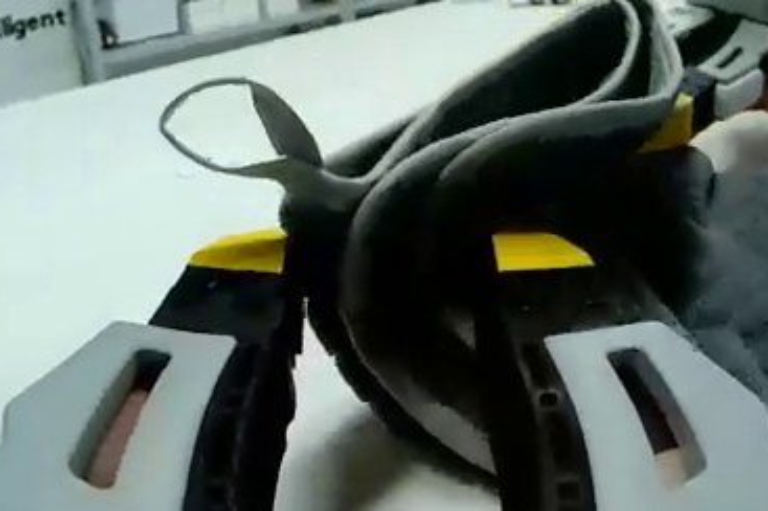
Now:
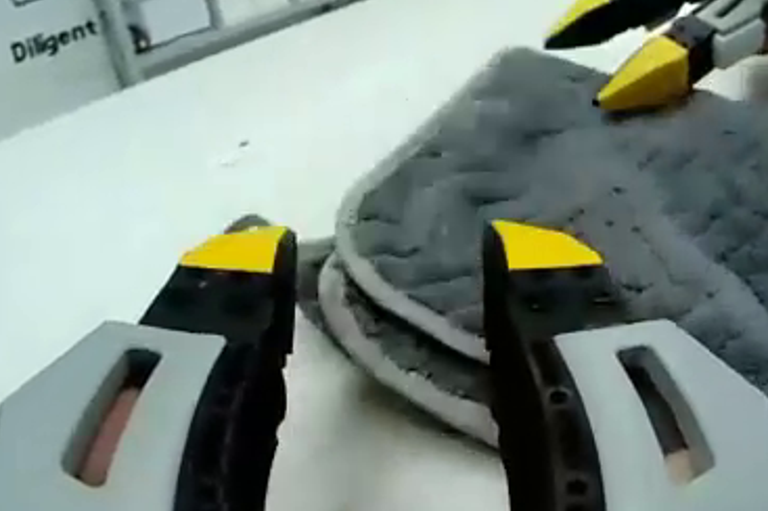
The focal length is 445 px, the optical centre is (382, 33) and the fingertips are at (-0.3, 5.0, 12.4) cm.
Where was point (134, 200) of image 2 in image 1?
[97, 199]
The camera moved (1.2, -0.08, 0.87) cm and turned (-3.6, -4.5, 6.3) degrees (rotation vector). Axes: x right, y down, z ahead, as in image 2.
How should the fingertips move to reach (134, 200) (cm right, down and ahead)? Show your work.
In image 1: (97, 199)
Lens distortion: too large to triangulate
Depth by eye ≈ 28.9 cm
Right of the camera ≈ -19.2 cm
Down from the camera ≈ 12.9 cm
From the fingertips = (right, down, depth) - fingertips = (-19.2, 12.9, 28.9) - (-0.3, 5.0, 12.4) = (-18.9, 7.9, 16.5) cm
Between the fingers? no
